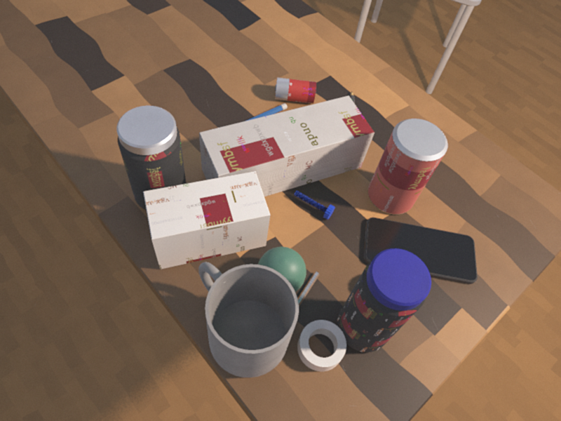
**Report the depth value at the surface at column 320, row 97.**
72.9cm

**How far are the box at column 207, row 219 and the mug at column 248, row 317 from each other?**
12.1cm

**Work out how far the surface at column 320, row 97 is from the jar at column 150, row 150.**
34.1cm

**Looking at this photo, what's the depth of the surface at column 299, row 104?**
71.5cm

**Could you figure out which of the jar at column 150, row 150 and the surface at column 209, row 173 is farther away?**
the surface at column 209, row 173

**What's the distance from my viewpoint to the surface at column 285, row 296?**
47.0cm

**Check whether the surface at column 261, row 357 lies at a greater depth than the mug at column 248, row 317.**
no

